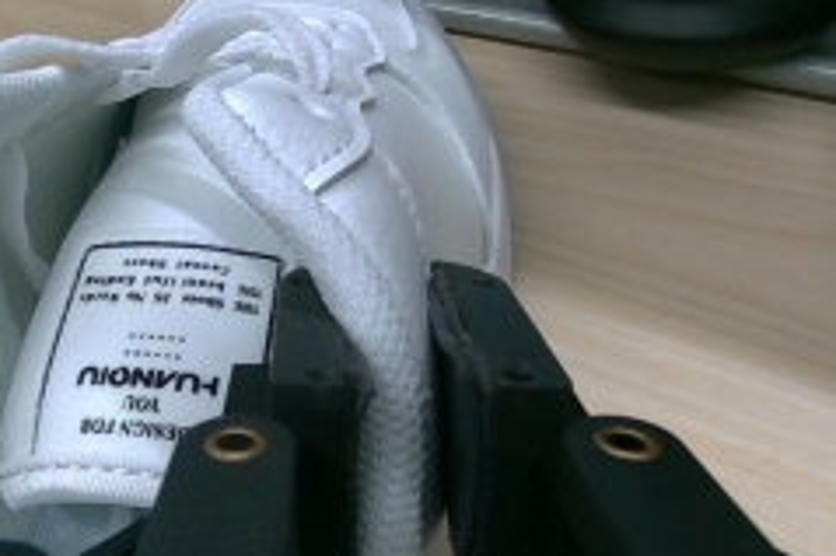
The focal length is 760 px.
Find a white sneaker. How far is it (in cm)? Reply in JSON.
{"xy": [285, 110], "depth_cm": 12.8}
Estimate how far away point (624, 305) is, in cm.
18.9
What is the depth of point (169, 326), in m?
0.096
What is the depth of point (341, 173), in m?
0.119
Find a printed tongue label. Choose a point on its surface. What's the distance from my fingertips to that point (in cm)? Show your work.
Where the fingertips would meet: at (376, 331), depth ~ 11.2 cm
Printed tongue label: at (166, 316), depth ~ 9.6 cm
Ahead = object depth - fingertip depth = 9.6 - 11.2 = -1.6 cm
Right of the fingertips ~ -2.8 cm
Down from the fingertips ~ -0.3 cm
Distance = sqrt(ahead**2 + right**2 + down**2) = sqrt((-1.6)**2 + (-2.8)**2 + (-0.3)**2) = 3.2 cm
